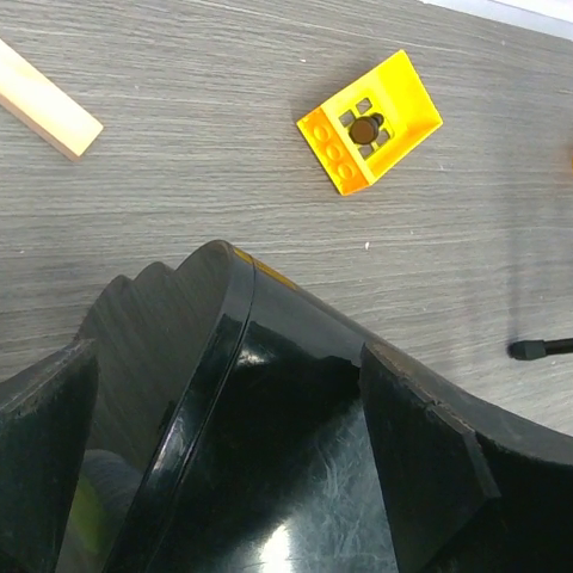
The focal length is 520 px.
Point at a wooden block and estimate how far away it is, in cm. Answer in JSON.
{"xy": [30, 94], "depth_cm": 27.7}
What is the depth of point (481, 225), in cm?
45.6
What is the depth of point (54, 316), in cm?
28.8
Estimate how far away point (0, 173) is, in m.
0.28
